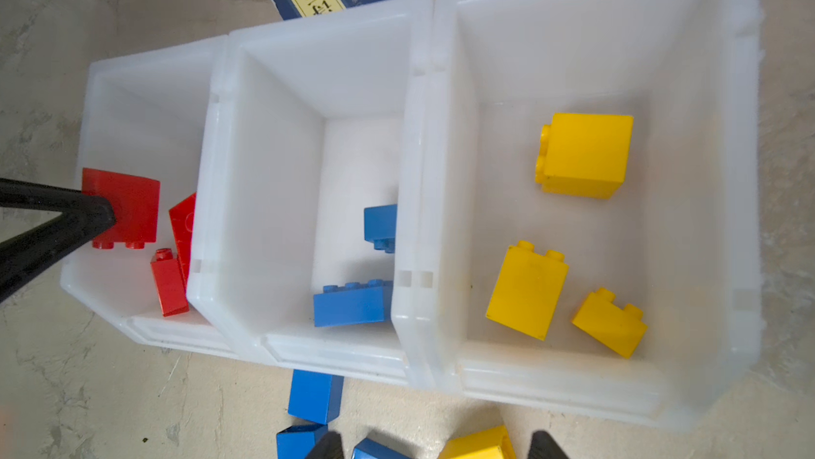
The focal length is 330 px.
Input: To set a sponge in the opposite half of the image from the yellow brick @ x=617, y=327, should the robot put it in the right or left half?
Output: left
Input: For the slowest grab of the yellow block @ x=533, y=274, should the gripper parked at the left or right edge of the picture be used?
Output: left
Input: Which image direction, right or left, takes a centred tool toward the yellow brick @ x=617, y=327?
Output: right
